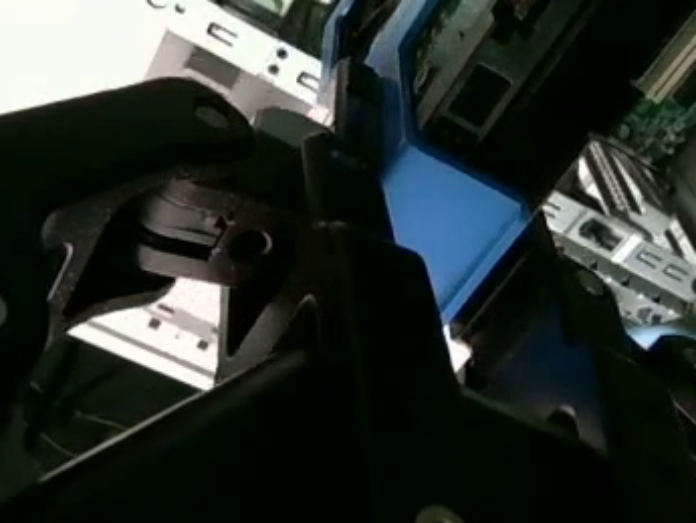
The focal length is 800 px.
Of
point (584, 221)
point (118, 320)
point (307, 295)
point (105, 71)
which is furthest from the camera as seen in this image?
point (118, 320)

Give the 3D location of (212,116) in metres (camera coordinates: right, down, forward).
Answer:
(-0.018, -0.020, 0.108)

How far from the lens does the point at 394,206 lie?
133 mm

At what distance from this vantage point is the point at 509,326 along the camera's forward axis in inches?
5.12

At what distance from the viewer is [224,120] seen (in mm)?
108

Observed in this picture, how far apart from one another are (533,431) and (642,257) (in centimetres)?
27.3

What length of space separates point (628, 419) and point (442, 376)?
0.026 m

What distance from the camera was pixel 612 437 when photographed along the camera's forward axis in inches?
3.63

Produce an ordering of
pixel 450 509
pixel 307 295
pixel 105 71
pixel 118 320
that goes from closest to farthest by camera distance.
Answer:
1. pixel 450 509
2. pixel 307 295
3. pixel 105 71
4. pixel 118 320

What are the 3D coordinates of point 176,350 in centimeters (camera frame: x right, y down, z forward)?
(-13.0, 6.7, 61.5)

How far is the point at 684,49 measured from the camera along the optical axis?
435 millimetres

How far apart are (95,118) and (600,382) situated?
70 millimetres

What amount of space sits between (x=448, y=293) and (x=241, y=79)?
357mm

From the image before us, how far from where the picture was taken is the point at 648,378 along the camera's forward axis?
0.104 metres

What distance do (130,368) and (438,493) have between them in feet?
5.709

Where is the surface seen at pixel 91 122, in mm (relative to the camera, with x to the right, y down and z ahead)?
(-31, -17, 95)

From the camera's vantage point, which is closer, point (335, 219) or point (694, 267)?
point (335, 219)

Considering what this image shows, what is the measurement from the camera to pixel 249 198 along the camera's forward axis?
107 millimetres

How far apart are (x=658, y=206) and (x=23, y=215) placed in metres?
0.385

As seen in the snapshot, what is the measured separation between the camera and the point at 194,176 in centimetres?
10.3

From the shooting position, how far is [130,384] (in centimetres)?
175.4

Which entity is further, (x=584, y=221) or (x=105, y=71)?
(x=105, y=71)

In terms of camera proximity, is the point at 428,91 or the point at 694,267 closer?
the point at 428,91
